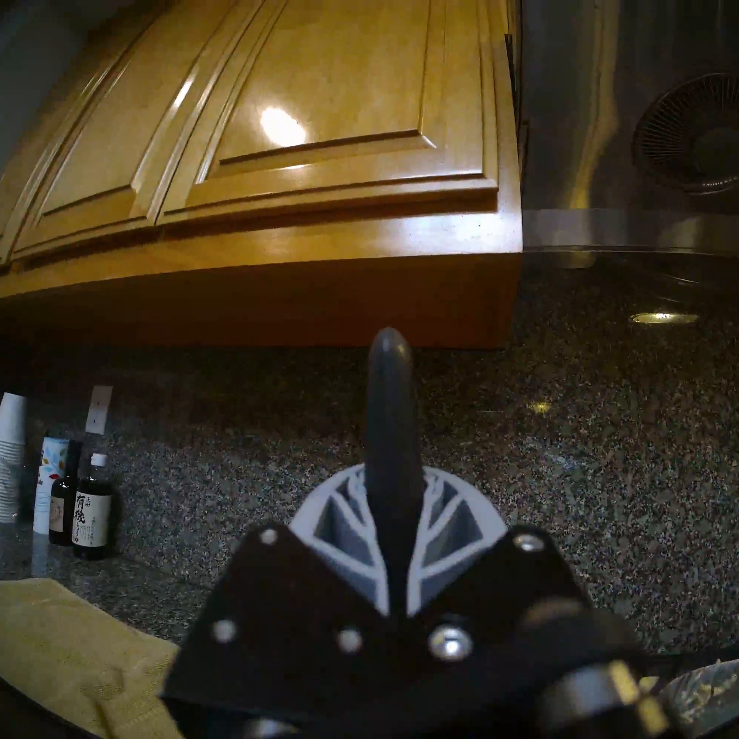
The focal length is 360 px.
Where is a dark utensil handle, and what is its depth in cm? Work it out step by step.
Location: (391, 412)
Edge pixels: (365, 475), (422, 468)
Size in pixels = √((422 − 365)² + (475 − 468)²) = 57 px
Real size ≈ 1.7 cm
Distance = focal length × real size ÷ size in pixels = 360 × 1.7 ÷ 57 = 10.7 cm
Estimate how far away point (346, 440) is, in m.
0.603
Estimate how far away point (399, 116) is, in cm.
37.2
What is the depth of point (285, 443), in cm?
62.6
